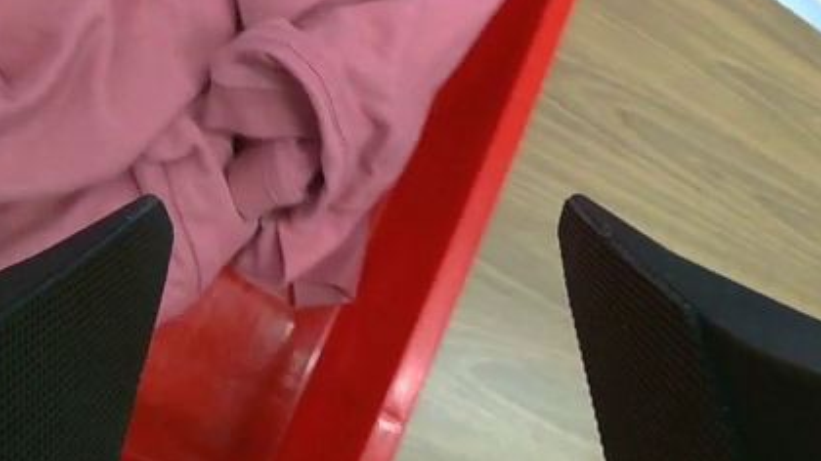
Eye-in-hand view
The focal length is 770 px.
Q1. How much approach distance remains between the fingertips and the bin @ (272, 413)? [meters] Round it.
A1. 0.04

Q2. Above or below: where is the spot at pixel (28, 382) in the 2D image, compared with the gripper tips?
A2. below

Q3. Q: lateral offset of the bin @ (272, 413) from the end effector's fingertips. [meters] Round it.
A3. 0.05 left

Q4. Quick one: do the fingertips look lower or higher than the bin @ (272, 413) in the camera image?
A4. higher

